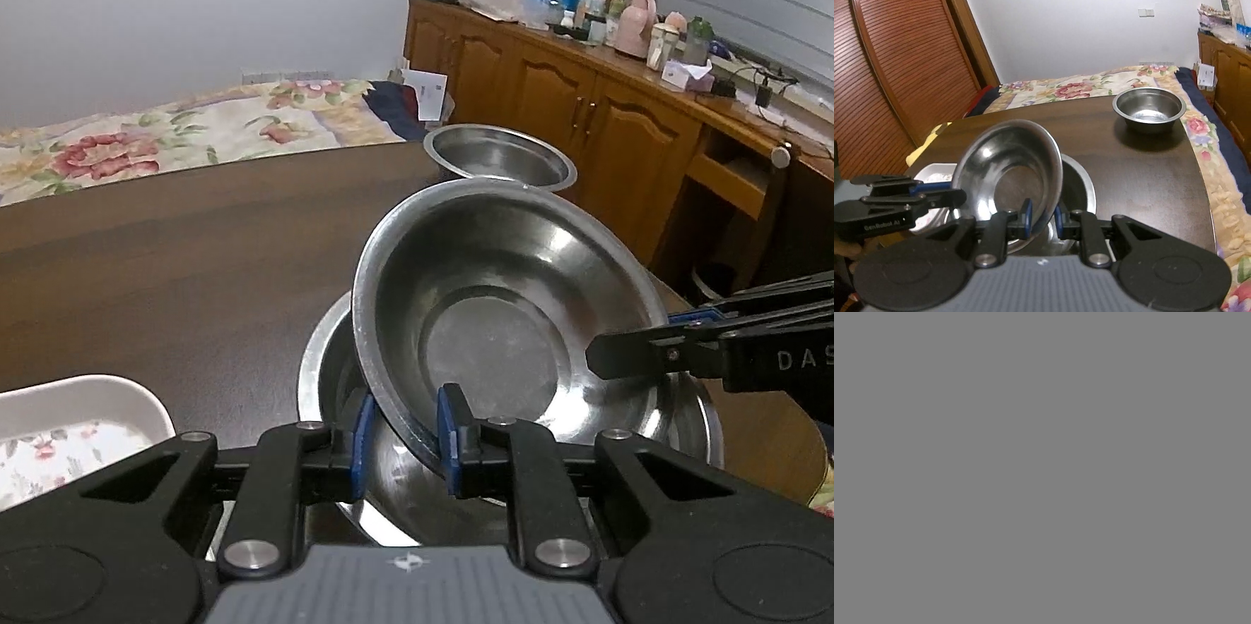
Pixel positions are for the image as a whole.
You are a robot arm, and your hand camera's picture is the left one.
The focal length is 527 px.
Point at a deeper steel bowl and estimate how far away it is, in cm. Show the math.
Position in the image: (499, 157)
Edges: (422, 143), (575, 167)
Apparent size = √((575 - 422)² + (167 - 143)²) = 155 px
Real size ≈ 13.3 cm
Distance = focal length · real size / apparent size = 527 · 13.3 / 155 = 45.2 cm
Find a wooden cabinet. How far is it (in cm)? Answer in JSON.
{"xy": [583, 98], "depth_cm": 147.9}
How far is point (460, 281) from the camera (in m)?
0.22
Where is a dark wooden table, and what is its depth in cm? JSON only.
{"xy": [125, 269], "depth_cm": 31.4}
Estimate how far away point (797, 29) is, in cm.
118.4
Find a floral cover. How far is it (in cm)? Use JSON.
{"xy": [125, 141], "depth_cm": 110.9}
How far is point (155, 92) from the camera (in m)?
1.92
